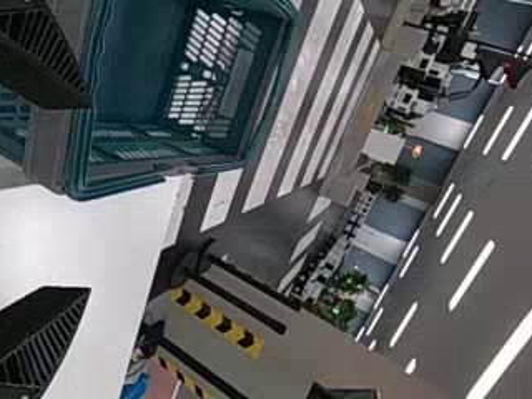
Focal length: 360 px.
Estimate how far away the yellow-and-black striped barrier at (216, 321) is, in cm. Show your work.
Physical span ≈ 79.4 cm
Opposite edges: (172, 291), (260, 350)
Span in the image = √((260 - 172)² + (350 - 291)²) = 106 px
Distance = focal length × physical span / span in the image = 360 × 79.4 / 106 = 269.7 cm
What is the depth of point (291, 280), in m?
8.69
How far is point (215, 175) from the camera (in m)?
2.56
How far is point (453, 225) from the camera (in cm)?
828.8
